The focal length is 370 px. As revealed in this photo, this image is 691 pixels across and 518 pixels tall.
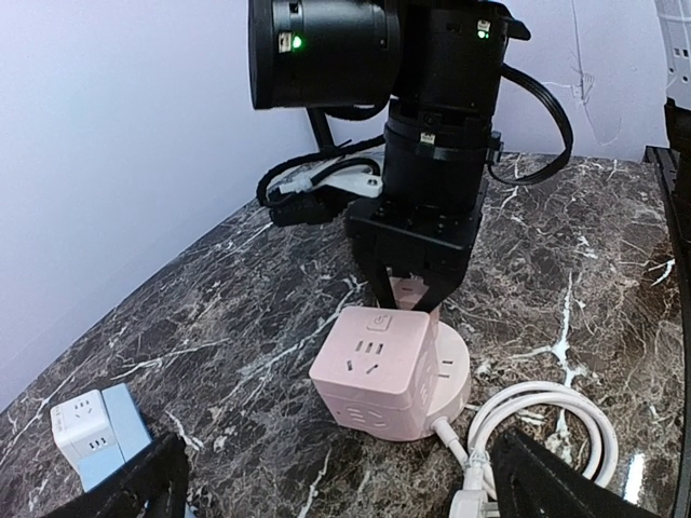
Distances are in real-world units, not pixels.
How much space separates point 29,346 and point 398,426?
1.887 ft

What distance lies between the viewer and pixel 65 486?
256 mm

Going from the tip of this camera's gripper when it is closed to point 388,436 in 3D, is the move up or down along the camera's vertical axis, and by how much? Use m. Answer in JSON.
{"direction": "down", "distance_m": 0.061}

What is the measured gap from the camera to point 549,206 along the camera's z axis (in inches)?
16.45

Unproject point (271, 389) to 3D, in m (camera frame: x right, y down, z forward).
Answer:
(-0.058, 0.115, 0.315)

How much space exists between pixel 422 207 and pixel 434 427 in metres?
0.146

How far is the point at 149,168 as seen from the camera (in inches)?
22.82

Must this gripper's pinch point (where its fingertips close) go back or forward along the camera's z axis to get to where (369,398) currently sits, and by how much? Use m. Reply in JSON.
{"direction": "forward", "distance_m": 0.101}

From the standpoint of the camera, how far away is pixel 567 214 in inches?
15.47

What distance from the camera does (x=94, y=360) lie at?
1.387 feet

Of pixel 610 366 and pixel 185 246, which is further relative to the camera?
pixel 185 246

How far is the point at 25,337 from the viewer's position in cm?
43.2

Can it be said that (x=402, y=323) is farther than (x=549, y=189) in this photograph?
No

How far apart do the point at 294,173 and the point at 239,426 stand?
0.696ft

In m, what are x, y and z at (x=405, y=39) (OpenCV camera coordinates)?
(0.032, -0.101, 0.147)

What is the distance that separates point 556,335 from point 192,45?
0.734 m

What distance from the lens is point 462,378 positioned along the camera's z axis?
0.237m

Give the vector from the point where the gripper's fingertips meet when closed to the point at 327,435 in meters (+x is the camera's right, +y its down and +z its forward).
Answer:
(-0.009, 0.079, 0.169)

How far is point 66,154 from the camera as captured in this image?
45.8 centimetres

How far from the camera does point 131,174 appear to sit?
1.816 feet

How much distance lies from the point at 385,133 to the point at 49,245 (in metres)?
0.545

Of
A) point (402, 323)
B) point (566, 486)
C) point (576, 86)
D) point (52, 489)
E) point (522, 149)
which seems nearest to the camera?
point (566, 486)

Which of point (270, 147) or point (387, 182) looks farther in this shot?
point (270, 147)

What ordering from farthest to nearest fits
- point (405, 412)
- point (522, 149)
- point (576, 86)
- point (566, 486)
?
point (522, 149) → point (576, 86) → point (405, 412) → point (566, 486)

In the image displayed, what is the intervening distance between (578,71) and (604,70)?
48 mm

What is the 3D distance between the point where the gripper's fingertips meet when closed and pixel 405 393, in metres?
0.097

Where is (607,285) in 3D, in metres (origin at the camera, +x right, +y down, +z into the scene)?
(0.257, 0.024, 0.287)
